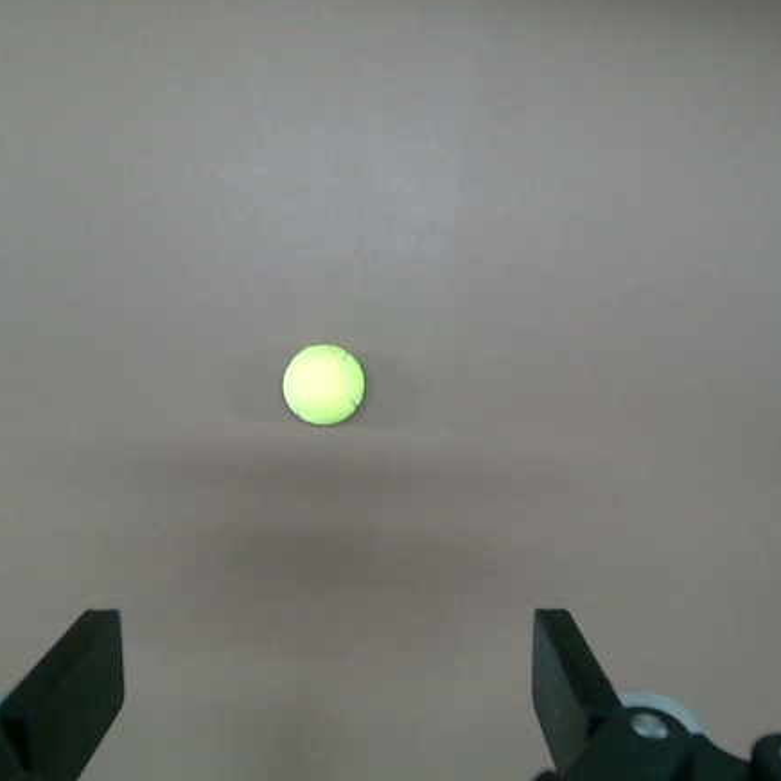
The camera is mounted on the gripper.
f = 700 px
**Question:** Give the two-axis move, ignoring depth, that centers the gripper on the yellow-green tennis ball seen at <322, 376>.
**Answer:** Left: 1.2 inches, up: 0.5 inches.

**Question:** If the hand keeps moving straight where it points, how far until the fingertips are level with the yellow-green tennis ball seen at <322, 376>?
**Answer:** 15.5 inches.

